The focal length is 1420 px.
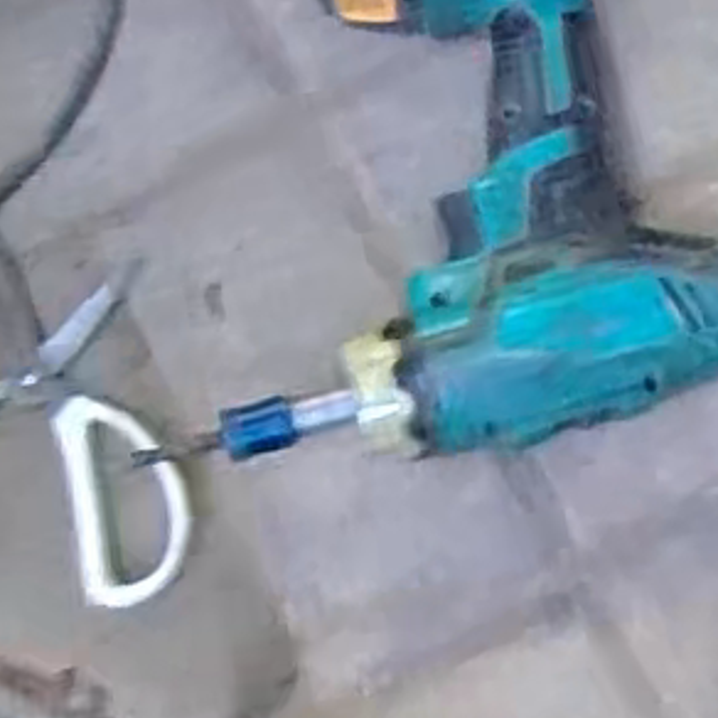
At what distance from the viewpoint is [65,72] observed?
21.98 inches

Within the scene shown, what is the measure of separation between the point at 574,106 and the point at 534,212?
45 millimetres

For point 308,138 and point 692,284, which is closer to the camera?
point 692,284

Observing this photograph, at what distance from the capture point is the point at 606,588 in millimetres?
493

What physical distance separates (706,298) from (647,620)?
110mm

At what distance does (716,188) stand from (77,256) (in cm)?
24.1

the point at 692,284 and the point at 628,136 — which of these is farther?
the point at 628,136

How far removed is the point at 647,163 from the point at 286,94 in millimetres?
140

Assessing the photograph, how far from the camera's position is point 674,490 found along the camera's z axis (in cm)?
49.8

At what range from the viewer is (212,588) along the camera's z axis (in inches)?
19.55

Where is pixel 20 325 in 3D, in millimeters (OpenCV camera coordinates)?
(-126, -13, 533)

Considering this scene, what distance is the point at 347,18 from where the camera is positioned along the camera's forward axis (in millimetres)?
535

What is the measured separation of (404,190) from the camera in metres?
0.537

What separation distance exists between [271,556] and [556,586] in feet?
0.317

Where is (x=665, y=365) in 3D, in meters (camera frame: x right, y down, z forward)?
(0.099, 0.001, 0.467)

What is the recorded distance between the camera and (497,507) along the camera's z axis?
0.499 m

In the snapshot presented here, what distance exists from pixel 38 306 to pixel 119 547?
0.324 ft

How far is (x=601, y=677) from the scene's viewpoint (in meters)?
0.485

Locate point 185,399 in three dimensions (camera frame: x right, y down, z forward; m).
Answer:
(-0.063, 0.014, 0.524)

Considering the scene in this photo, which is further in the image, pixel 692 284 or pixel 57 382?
pixel 57 382

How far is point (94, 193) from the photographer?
539 millimetres
